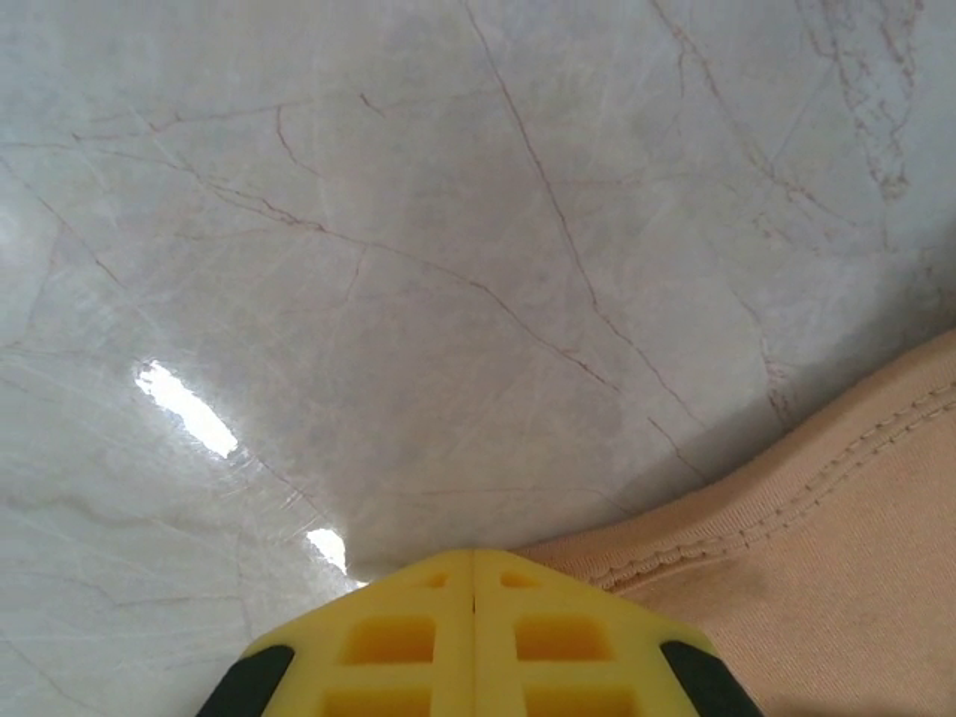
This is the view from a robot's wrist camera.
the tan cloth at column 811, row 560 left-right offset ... Right 5.3 cm
